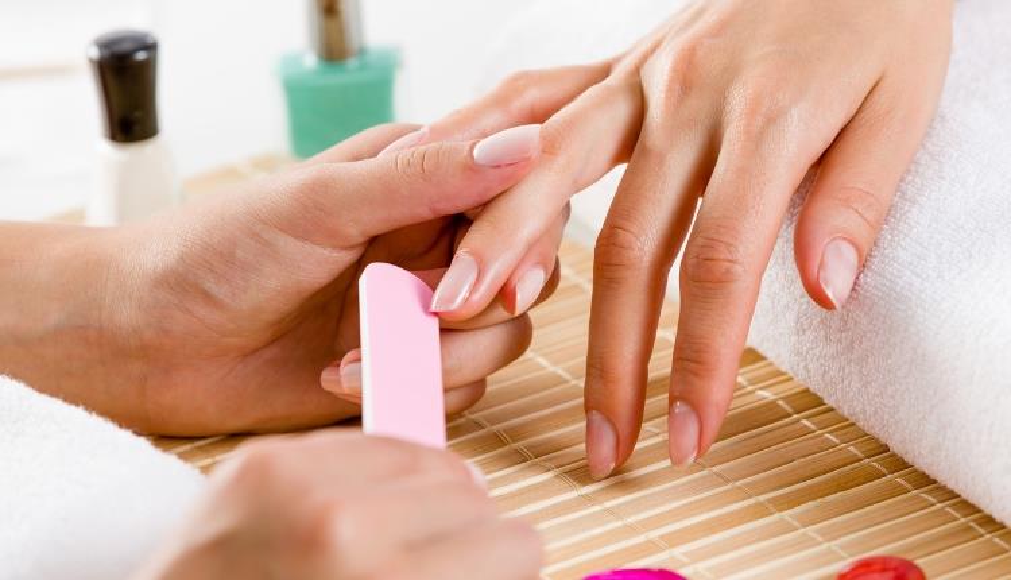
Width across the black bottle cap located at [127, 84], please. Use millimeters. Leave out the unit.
20

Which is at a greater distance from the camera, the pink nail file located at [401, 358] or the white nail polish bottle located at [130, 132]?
white nail polish bottle

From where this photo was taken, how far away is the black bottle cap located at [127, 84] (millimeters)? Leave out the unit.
789

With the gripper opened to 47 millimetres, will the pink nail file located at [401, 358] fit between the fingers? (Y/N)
Y.

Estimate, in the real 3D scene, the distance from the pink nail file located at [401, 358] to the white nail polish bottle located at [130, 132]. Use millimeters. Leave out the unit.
265

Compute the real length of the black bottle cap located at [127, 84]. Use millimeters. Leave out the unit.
39

